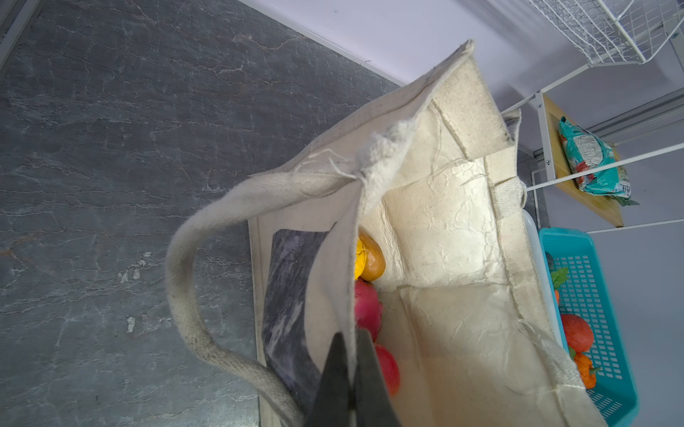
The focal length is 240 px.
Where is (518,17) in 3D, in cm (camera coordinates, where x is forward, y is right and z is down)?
(45.4, 32.7, -34.4)

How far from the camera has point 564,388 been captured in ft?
0.67

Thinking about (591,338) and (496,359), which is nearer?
(496,359)

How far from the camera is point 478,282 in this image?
29.2 centimetres

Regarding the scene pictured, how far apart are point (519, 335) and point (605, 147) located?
17.93 inches

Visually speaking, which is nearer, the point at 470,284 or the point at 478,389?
the point at 478,389

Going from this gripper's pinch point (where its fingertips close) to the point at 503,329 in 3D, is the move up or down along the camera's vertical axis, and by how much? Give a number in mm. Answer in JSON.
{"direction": "down", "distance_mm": 69}

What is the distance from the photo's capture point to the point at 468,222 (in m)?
0.28

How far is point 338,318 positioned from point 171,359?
27.8 cm

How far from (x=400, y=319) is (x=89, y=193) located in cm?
39.7

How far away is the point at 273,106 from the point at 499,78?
53.9 centimetres

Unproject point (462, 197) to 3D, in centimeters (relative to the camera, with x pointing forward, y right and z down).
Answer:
(26.9, 13.0, -1.4)

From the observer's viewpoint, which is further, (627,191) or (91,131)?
(627,191)

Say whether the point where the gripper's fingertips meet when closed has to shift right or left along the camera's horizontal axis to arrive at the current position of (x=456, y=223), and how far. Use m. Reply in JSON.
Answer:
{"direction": "right", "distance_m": 0.132}

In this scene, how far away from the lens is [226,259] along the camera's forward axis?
0.31 m

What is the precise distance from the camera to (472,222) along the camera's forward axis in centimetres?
27.7

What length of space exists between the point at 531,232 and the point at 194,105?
450 mm

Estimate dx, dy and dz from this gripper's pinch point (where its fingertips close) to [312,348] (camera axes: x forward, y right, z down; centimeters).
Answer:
(0.9, -1.4, 0.4)

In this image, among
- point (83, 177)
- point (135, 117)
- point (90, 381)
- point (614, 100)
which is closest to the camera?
point (90, 381)

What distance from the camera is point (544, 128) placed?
18.70 inches

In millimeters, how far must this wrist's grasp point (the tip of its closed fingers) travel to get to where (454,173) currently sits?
223

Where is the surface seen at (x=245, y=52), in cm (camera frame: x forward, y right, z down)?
(39.0, -16.4, -24.1)

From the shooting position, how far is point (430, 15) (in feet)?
1.49

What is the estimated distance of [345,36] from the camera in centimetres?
48.8

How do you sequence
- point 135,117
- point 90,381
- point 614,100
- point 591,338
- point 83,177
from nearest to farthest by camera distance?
point 90,381 < point 83,177 < point 135,117 < point 591,338 < point 614,100

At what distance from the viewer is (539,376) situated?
0.22m

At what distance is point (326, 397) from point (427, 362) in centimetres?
28.7
